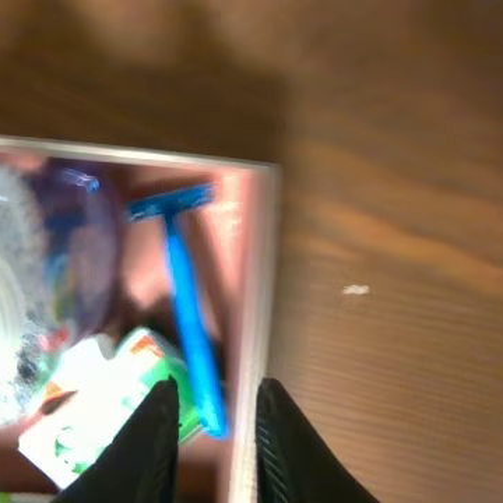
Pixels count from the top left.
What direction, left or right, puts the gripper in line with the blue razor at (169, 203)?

Left, as far as I can tell.

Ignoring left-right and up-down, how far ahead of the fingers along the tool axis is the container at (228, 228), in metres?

0.134 m.

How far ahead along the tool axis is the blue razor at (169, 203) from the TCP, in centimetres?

Looks like 13.4 cm.

